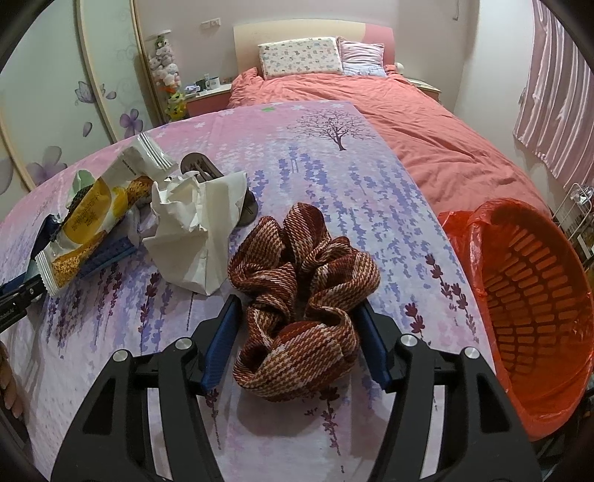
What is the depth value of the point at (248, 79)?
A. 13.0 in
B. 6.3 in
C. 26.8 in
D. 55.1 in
D.
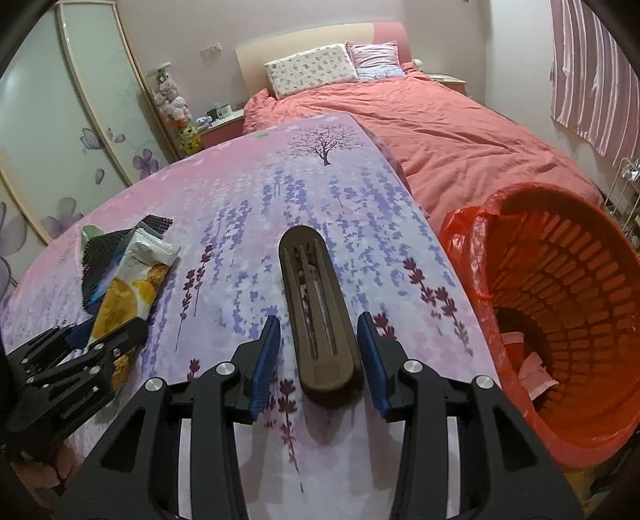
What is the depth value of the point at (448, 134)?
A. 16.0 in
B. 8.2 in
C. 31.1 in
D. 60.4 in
C.
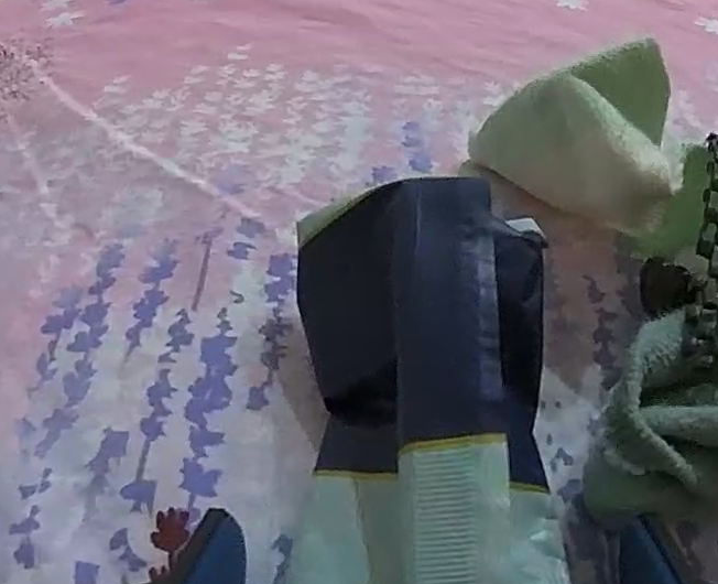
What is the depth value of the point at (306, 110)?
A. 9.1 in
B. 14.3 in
A.
